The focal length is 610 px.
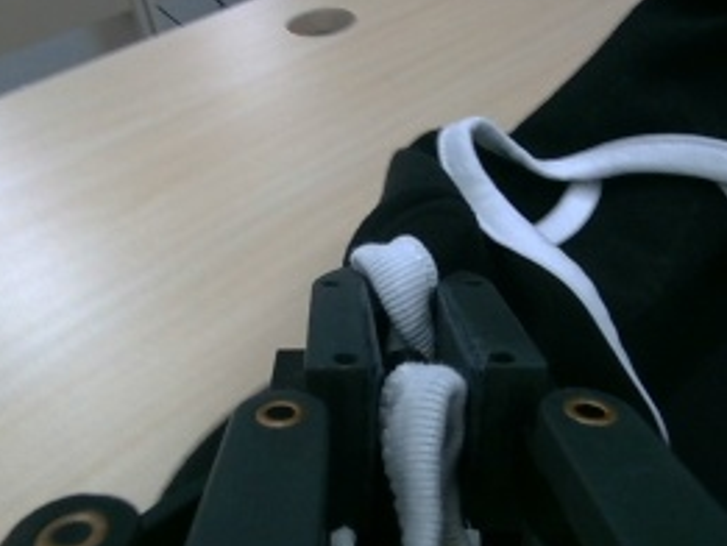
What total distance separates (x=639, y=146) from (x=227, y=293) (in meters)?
0.157

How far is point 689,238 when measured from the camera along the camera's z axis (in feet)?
0.613

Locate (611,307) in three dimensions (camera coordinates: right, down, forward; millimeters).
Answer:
(72, 10, 178)

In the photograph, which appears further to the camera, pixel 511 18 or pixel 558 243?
pixel 511 18

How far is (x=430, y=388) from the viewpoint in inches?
3.41

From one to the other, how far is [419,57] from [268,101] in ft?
0.329

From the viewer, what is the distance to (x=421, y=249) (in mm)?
126

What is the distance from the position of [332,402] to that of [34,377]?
181mm

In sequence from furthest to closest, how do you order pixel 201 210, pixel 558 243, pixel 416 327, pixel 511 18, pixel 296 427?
pixel 511 18
pixel 201 210
pixel 558 243
pixel 416 327
pixel 296 427

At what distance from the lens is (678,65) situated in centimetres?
19.3

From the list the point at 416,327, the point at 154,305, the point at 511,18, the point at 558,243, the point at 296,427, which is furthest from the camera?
the point at 511,18

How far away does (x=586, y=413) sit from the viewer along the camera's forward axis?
7.4 centimetres

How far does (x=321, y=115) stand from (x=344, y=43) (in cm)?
9.2

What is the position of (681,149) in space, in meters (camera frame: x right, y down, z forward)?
(0.097, -0.038, 0.186)

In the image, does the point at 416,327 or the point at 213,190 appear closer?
the point at 416,327

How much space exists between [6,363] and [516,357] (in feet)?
0.693

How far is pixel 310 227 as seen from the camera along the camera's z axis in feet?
0.878

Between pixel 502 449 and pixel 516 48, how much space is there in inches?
13.64

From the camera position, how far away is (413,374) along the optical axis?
8.8 cm

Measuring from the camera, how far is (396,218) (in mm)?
144

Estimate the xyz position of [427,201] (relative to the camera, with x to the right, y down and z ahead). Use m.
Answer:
(0.016, -0.018, 0.152)

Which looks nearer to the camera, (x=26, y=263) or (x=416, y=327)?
(x=416, y=327)

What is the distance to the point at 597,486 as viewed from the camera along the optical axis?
0.060m
